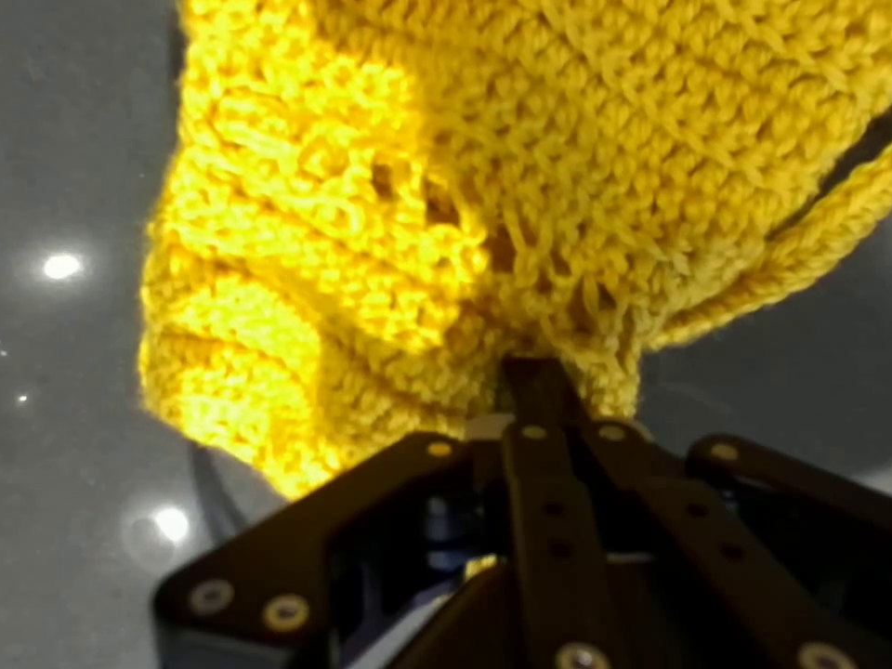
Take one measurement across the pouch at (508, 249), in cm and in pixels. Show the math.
Physical span ≈ 17.4 cm
Endpoints: (146, 249), (852, 249)
Span in pixels = 852 - 146 = 706 px
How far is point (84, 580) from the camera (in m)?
0.253
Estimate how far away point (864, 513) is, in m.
0.104
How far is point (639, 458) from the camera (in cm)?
11.9
